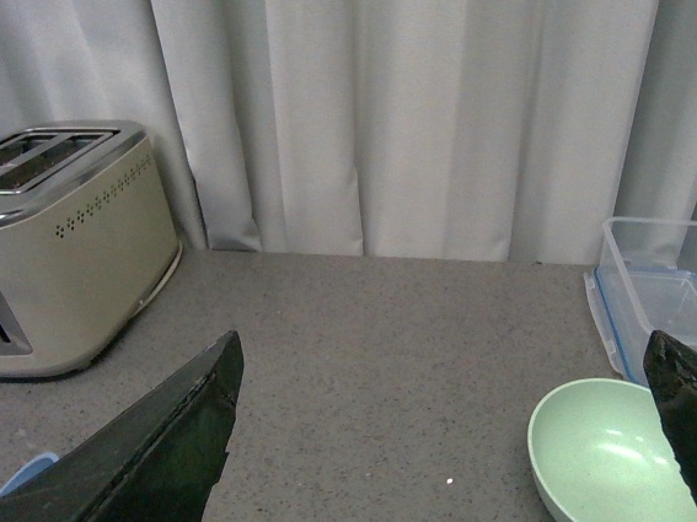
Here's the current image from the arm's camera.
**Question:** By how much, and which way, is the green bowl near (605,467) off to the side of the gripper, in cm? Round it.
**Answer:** 16 to the right

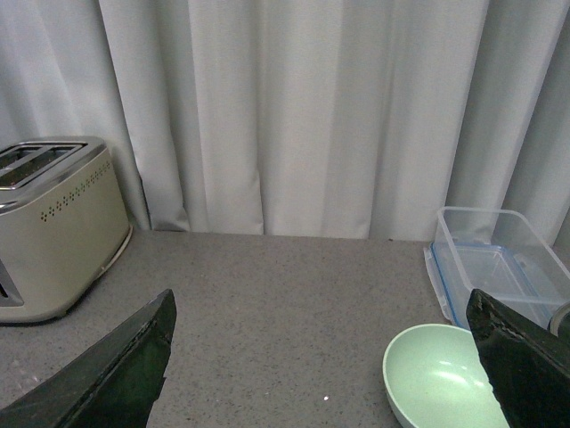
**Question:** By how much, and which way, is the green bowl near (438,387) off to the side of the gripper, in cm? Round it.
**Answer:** 16 to the right

